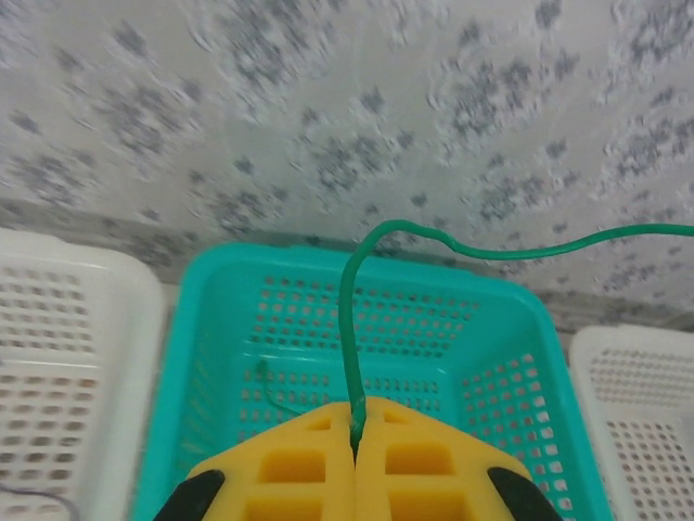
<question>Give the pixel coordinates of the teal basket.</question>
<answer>511,347</answer>
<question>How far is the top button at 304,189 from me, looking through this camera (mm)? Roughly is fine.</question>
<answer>Not in this picture</answer>
